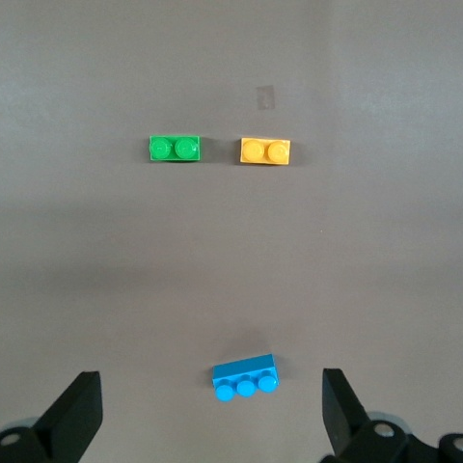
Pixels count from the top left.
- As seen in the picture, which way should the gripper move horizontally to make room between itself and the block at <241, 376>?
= left
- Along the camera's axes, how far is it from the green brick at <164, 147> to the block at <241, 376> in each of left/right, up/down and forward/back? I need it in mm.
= right: 97, down: 316, forward: 83
